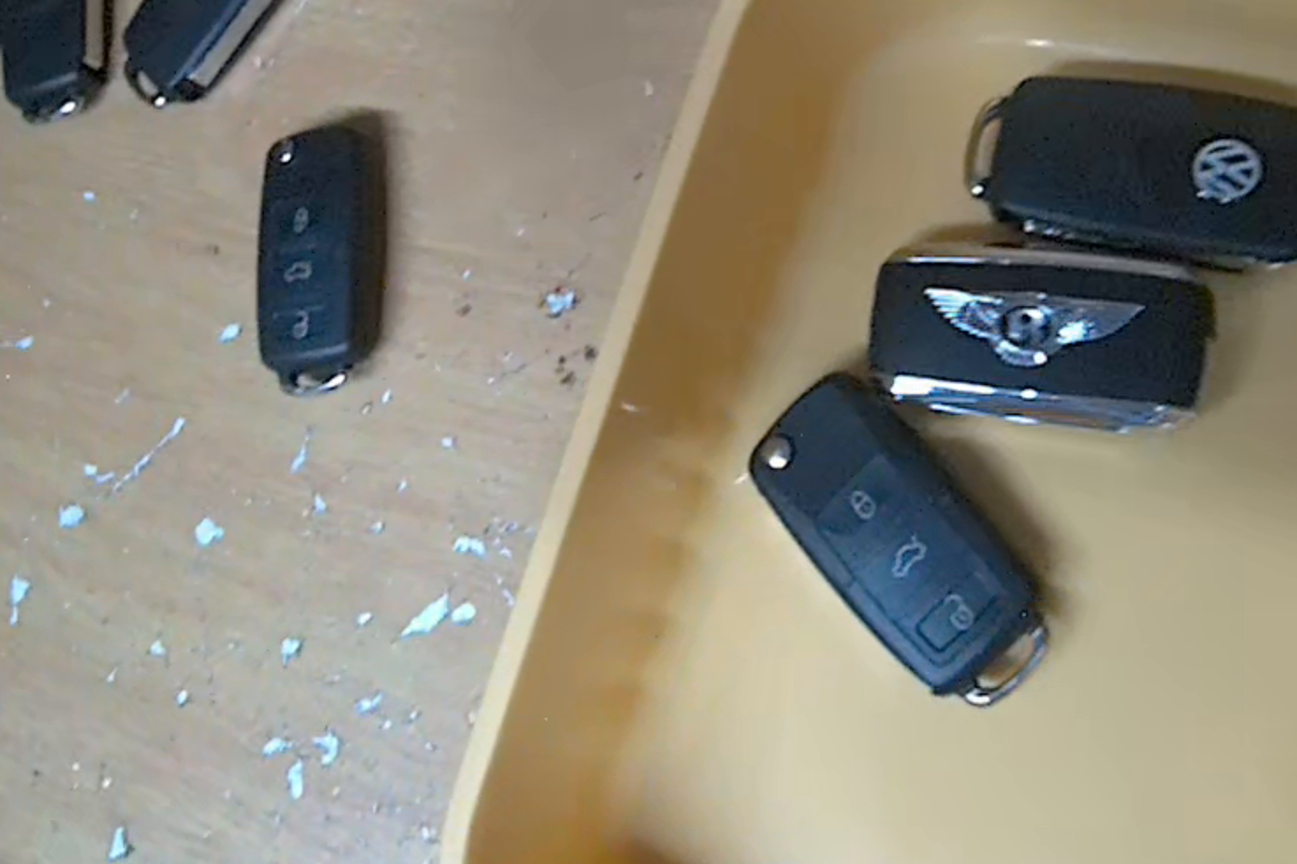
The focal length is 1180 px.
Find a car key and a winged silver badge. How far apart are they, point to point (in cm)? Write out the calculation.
Car key: pixel (856, 486), depth ≈ 25.2 cm
Winged silver badge: pixel (1032, 324), depth ≈ 24.5 cm
Offset across the image ≈ 4.7 cm
Depth offset = 25.2 − 24.5 = 0.7 cm
Total distance = √(offset across the image² + depth offset²) = √(4.7² + 0.7²) = 4.8 cm
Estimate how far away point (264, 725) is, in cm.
31.1
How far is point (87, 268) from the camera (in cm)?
37.0
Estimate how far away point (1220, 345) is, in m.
0.25
